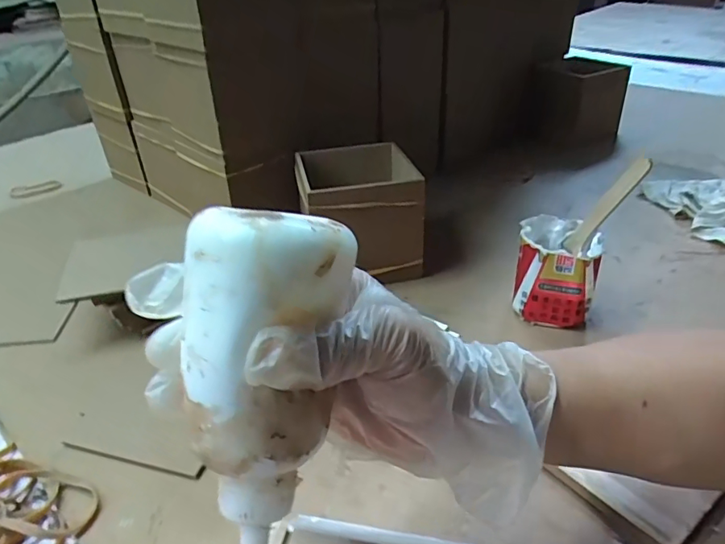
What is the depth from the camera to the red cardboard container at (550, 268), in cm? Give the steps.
Opposite edges: (554, 216), (554, 327)
Actual size across the view ≈ 10.0 cm
Size in pixels = 327 − 216 = 111 px
Focal length ≈ 520 px
Depth = focal length × actual size ÷ size in pixels = 520 × 10.0 ÷ 111 = 46.8 cm
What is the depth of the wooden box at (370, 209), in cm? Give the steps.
Opposite edges: (383, 142), (383, 282)
Actual size across the view ≈ 14.4 cm
Size in pixels = 282 − 142 = 140 px
Depth = focal length × actual size ÷ size in pixels = 520 × 14.4 ÷ 140 = 53.5 cm
